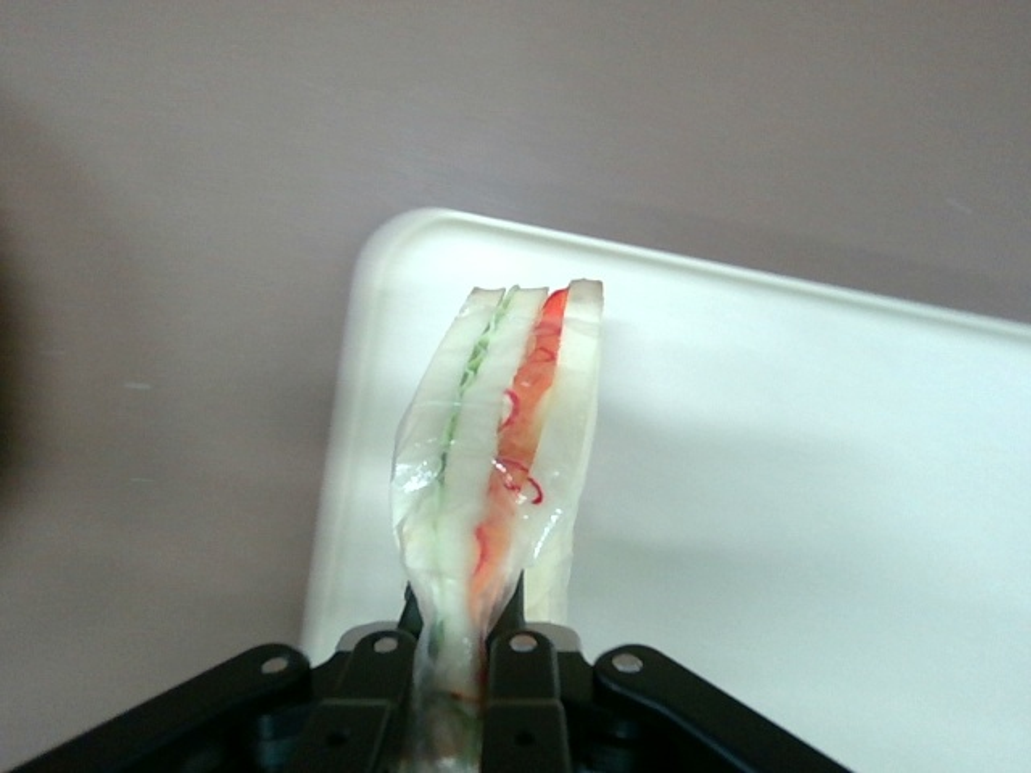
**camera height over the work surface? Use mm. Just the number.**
275

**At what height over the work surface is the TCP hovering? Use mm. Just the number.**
120

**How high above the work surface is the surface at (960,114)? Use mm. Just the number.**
0

